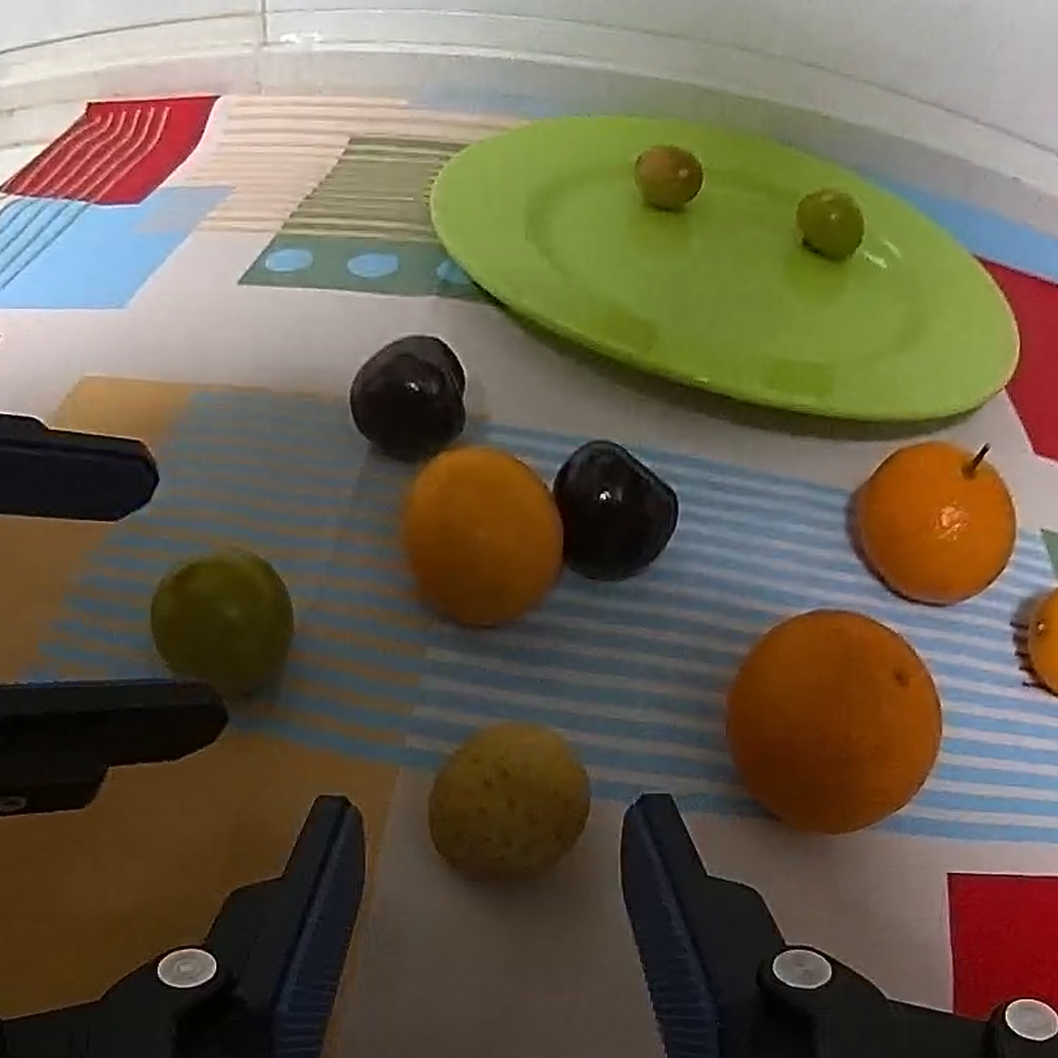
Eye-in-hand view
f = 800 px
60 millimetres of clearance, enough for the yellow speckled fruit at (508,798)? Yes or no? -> yes
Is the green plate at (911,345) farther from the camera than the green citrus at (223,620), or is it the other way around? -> the green plate
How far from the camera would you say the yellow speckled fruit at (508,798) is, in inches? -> 4.8 inches
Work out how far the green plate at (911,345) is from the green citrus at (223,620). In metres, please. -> 0.227 metres
